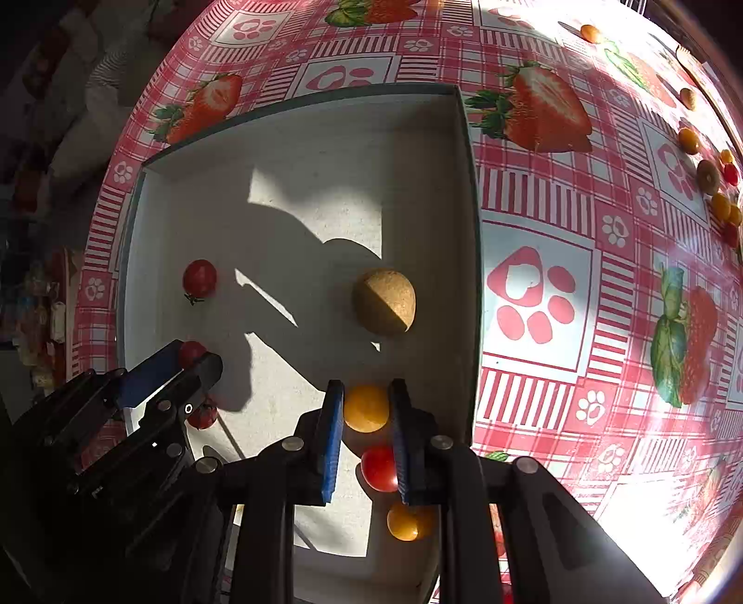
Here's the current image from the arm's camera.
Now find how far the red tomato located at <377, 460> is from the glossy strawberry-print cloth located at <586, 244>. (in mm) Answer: Around 148 mm
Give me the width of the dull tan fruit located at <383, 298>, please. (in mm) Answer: Around 25 mm
